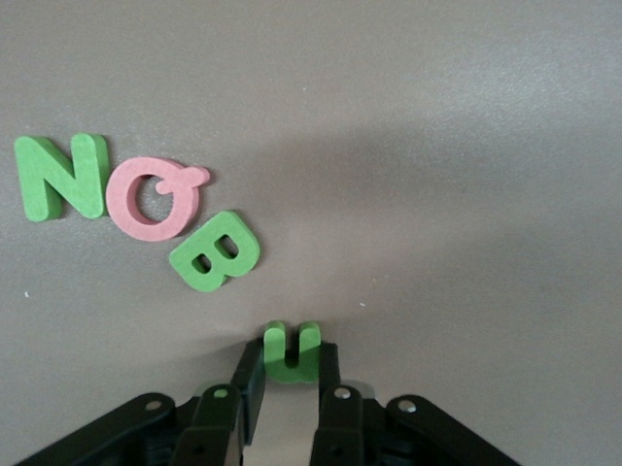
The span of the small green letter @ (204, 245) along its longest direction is 3.2 centimetres.
